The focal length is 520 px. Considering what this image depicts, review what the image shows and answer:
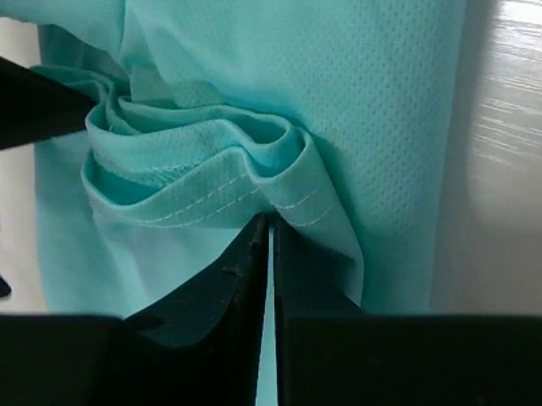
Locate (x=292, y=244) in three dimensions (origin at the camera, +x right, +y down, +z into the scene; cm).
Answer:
(0.5, 0.9, 11.9)

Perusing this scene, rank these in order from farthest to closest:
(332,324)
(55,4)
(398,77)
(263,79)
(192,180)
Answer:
(55,4) > (192,180) > (263,79) > (398,77) > (332,324)

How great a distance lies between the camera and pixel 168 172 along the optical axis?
15.7 centimetres

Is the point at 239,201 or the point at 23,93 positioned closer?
the point at 239,201

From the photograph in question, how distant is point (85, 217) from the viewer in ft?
0.791

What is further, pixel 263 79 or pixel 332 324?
pixel 263 79

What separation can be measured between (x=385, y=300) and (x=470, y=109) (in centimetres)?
5.0

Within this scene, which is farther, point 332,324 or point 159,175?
point 159,175

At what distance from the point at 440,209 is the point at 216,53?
6.8 centimetres

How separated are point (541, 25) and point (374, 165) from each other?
0.138ft

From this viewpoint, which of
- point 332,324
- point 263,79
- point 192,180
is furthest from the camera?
point 192,180

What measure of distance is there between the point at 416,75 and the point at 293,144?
0.033 metres

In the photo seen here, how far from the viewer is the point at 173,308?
0.085m

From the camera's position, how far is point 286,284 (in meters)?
0.095

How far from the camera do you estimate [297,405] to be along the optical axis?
0.032 metres

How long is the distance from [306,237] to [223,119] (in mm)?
38

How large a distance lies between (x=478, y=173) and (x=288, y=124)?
4.4 cm

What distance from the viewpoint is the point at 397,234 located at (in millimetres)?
118

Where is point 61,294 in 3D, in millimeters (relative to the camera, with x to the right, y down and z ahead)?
(-100, 44, 257)

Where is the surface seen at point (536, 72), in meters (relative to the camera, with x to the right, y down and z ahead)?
(0.051, -0.025, 0.096)

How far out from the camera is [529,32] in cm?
9.4

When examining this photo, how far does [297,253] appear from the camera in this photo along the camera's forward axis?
11.4 cm

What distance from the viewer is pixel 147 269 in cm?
21.4
